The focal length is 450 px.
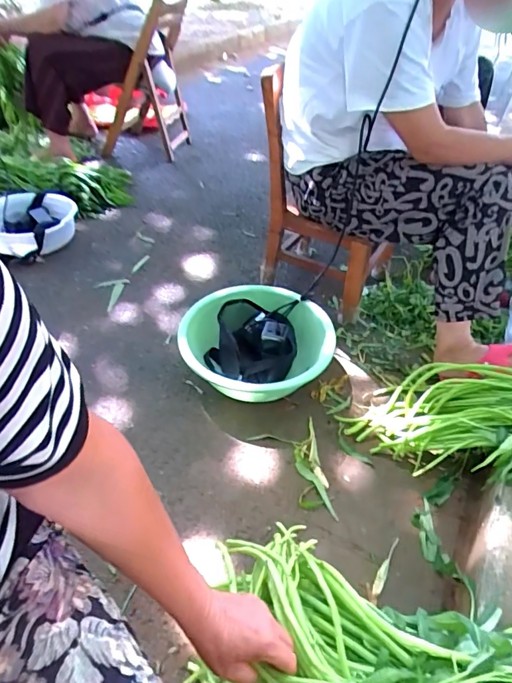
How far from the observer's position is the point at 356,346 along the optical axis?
115.6cm

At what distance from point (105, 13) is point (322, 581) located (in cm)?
201.4

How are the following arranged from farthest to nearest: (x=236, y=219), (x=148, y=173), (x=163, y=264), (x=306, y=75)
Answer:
(x=148, y=173) > (x=236, y=219) > (x=163, y=264) > (x=306, y=75)

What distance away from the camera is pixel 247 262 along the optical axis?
55.81 inches

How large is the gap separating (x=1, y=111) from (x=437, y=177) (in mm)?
2077

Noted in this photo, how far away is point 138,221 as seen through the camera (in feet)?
5.224

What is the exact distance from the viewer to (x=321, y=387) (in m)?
1.038

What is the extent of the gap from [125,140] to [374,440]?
1.833m

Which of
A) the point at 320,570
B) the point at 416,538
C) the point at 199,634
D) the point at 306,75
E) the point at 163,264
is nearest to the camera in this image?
the point at 199,634

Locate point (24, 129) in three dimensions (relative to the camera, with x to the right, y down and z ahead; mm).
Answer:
(-1061, -970, 2050)

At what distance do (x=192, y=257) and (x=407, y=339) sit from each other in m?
0.692

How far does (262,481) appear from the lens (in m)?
0.871

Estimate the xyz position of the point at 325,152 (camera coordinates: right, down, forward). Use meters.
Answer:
(0.147, -0.398, 0.941)

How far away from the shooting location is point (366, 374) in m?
1.080

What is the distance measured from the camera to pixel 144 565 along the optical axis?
0.394m

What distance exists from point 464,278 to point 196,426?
638 millimetres

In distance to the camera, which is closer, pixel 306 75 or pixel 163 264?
pixel 306 75

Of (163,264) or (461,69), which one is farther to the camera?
(163,264)

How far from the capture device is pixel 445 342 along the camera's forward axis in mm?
1033

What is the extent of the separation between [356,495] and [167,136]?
176.4cm

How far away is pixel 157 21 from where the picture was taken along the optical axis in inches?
66.52

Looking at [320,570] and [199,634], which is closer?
[199,634]

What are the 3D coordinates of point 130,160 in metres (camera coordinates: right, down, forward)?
(-0.548, -0.791, 1.953)
